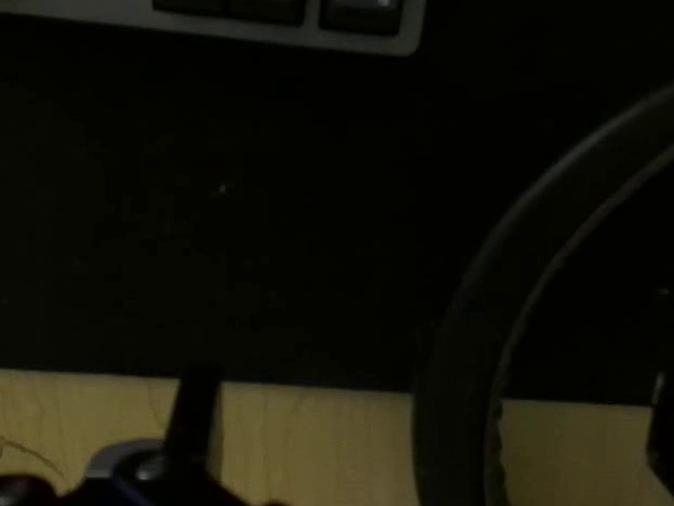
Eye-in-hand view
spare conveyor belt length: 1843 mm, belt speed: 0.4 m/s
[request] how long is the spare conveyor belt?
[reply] 1843 mm
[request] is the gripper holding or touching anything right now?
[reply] No, it doesn't look like the gripper is holding anything.
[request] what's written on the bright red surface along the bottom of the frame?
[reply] The surface along the bottom isn't red, it's a pale wood colour, and no writing is visible on it.
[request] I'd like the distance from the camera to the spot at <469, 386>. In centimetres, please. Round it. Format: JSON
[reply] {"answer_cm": 20}
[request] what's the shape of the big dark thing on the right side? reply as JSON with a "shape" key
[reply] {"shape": "curved arc"}
